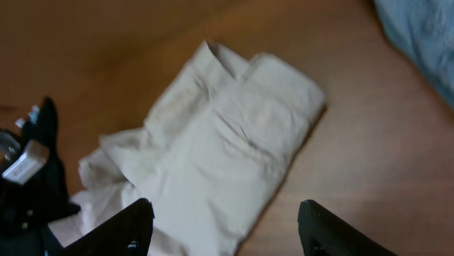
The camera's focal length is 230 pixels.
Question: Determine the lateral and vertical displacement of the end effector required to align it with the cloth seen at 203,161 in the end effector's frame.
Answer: Left by 0.029 m and down by 0.098 m.

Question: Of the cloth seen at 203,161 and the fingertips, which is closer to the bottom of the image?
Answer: The fingertips.

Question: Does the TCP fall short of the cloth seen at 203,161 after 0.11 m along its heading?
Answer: Yes.

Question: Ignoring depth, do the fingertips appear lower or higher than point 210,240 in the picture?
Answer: Higher.

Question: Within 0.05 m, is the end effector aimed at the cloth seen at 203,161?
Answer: No.

